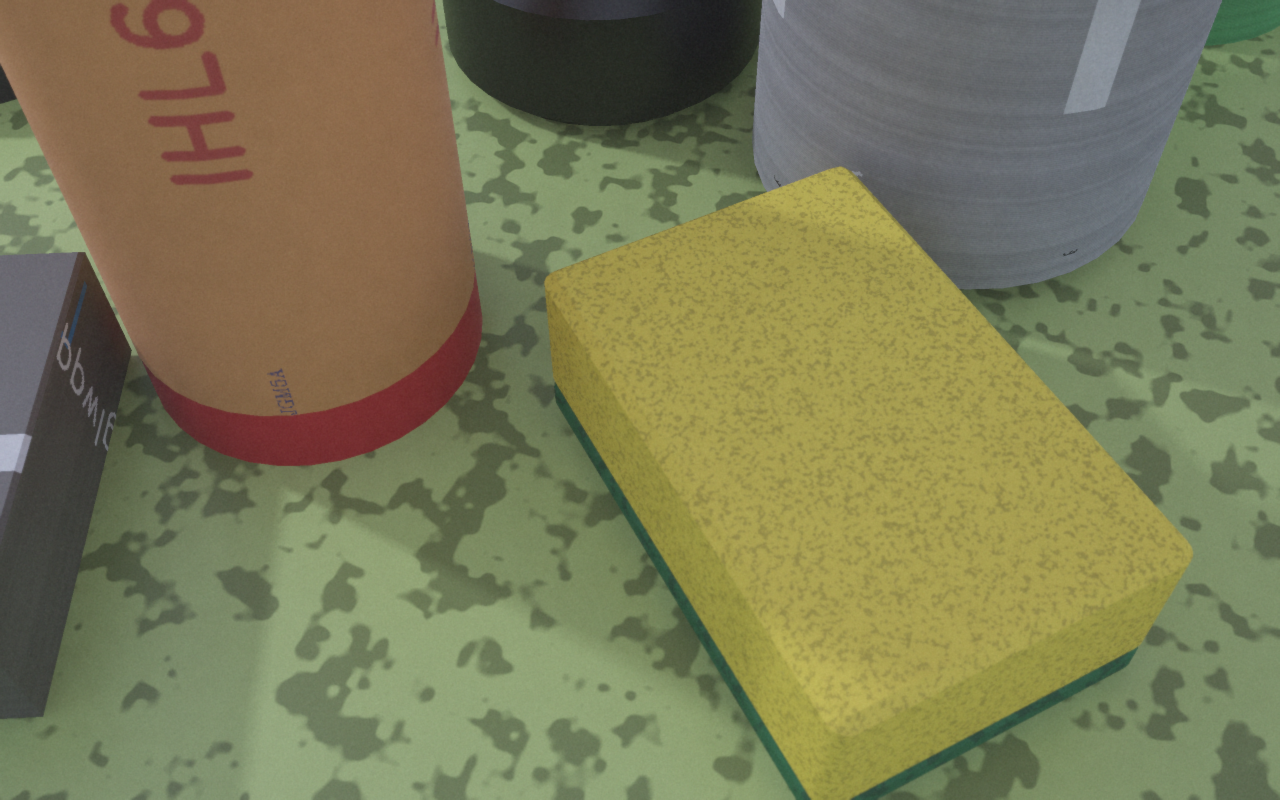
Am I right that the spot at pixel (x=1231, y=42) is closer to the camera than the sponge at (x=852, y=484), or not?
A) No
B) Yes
A
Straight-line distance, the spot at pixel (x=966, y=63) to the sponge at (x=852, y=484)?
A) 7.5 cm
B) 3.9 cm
A
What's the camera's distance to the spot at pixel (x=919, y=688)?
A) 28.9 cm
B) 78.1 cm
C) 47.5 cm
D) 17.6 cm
D
